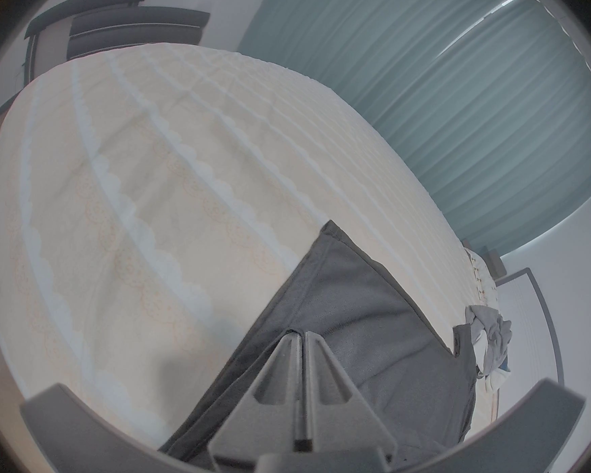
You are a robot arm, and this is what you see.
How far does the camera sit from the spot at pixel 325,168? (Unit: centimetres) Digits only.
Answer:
27.4
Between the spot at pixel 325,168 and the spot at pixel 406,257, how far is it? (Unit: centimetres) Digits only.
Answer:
21.5
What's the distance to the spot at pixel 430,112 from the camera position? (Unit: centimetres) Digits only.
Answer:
91.5
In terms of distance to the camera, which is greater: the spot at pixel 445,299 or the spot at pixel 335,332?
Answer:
spot at pixel 445,299
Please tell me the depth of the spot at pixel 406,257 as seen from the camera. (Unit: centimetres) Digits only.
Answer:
28.7
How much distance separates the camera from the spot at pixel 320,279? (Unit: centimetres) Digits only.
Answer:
15.2
